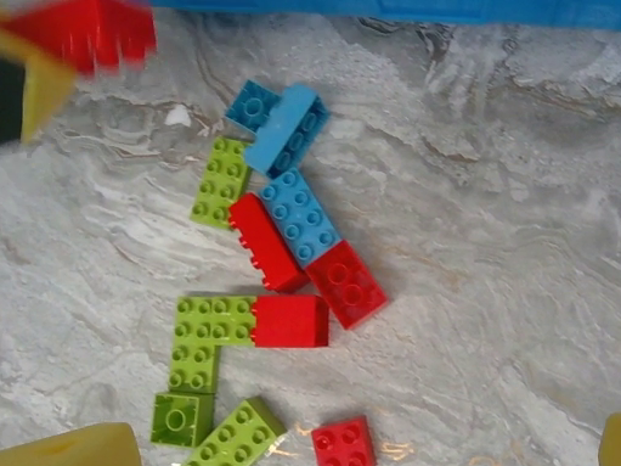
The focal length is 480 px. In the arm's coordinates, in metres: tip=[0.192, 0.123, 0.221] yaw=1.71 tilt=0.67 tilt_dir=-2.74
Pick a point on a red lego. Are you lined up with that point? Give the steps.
Red lego: pixel (271, 257)
Going straight down, the gripper lands at: (436, 384)
Gap right in the picture ~ -0.096 m
Gap up in the picture ~ 0.079 m
Picture right, in the arm's axes = (cos(yaw), sin(yaw)) = (cos(1.71), sin(1.71)) = (-0.139, 0.990)
Picture up, in the arm's axes = (-sin(yaw), cos(yaw)) = (-0.990, -0.139)
Move = gap right * picture right + gap up * picture up = -0.096 * (-0.139, 0.990) + 0.079 * (-0.990, -0.139) = (-0.065, -0.106) m
Goal = tip + move = (0.192, 0.123) + (-0.065, -0.106) = (0.127, 0.017) m
Distance to move = sqrt((-0.065)**2 + (-0.106)**2) = 0.124 m
Lined up (within 0.02 m)? 0.124 >= 0.02, so no
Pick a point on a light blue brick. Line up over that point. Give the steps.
Light blue brick: pixel (306, 229)
Going straight down, the gripper lands at: (436, 384)
Gap right in the picture ~ -0.077 m
Gap up in the picture ~ 0.099 m
Picture right, in the arm's axes = (cos(yaw), sin(yaw)) = (cos(1.71), sin(1.71)) = (-0.139, 0.990)
Picture up, in the arm's axes = (-sin(yaw), cos(yaw)) = (-0.990, -0.139)
Move = gap right * picture right + gap up * picture up = -0.077 * (-0.139, 0.990) + 0.099 * (-0.990, -0.139) = (-0.087, -0.090) m
Goal = tip + move = (0.192, 0.123) + (-0.087, -0.090) = (0.105, 0.033) m
Distance to move = sqrt((-0.087)**2 + (-0.090)**2) = 0.125 m
Already lined up (within 0.02 m)? 0.125 >= 0.02, so no
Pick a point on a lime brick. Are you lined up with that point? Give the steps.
Lime brick: pixel (249, 431)
Going straight down, the gripper lands at: (436, 384)
Gap right in the picture ~ -0.114 m
Gap up in the picture ~ -0.026 m
Picture right, in the arm's axes = (cos(yaw), sin(yaw)) = (cos(1.71), sin(1.71)) = (-0.139, 0.990)
Picture up, in the arm's axes = (-sin(yaw), cos(yaw)) = (-0.990, -0.139)
Move = gap right * picture right + gap up * picture up = -0.114 * (-0.139, 0.990) + (-0.026) * (-0.990, -0.139) = (0.042, -0.109) m
Goal = tip + move = (0.192, 0.123) + (0.042, -0.109) = (0.234, 0.014) m
Distance to move = sqrt(0.042**2 + (-0.109)**2) = 0.117 m
Lined up (within 0.02 m)? 0.117 >= 0.02, so no
